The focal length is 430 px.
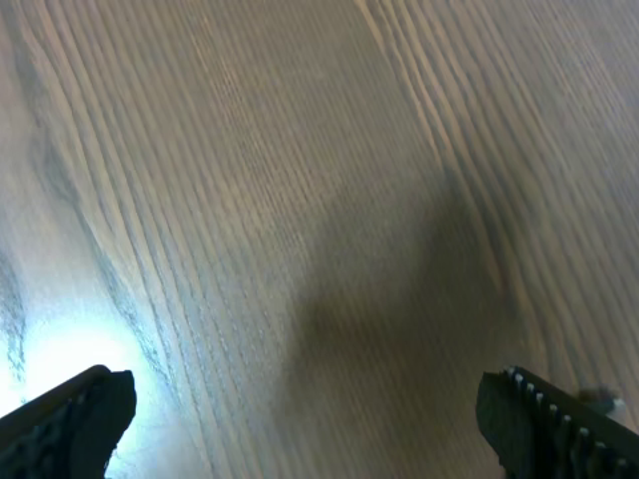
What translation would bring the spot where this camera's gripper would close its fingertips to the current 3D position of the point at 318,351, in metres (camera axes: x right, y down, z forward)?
(0.003, 0.025, 0.133)

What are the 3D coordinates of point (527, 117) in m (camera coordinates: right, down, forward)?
(0.131, -0.077, 0.275)

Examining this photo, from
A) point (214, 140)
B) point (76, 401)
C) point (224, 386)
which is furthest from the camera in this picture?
point (214, 140)

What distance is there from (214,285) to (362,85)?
145 millimetres

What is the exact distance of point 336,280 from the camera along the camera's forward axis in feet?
0.775

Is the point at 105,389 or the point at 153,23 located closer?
the point at 105,389

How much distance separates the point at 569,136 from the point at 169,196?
248 millimetres

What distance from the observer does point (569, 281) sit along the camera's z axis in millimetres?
260

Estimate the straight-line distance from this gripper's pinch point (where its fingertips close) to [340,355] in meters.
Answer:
0.138

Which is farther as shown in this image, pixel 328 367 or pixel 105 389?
pixel 328 367

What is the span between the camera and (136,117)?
0.233 m

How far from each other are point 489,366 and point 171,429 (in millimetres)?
172

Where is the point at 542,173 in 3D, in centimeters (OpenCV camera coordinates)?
(13.8, -4.1, 26.9)

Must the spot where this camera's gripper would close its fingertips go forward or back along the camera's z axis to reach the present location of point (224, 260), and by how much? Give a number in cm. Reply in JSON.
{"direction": "forward", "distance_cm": 13.3}

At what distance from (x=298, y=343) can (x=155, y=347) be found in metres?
0.073

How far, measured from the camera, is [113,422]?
3.65 inches

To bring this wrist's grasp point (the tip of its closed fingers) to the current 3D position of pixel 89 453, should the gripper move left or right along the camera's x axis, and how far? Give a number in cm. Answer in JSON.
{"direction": "left", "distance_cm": 4.2}

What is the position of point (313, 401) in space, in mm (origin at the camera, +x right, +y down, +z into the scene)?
(-3, 84, 224)

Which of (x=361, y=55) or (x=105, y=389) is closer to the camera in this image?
(x=105, y=389)

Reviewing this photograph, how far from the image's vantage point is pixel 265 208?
0.775ft

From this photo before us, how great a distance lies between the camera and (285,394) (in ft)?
0.728

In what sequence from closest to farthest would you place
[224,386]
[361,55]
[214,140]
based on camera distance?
[224,386], [214,140], [361,55]

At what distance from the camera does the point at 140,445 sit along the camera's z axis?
207 millimetres

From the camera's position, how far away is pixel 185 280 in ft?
0.732

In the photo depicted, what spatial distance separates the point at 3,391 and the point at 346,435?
16.9 cm

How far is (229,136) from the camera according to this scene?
0.240 meters

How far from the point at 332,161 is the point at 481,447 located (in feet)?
0.581
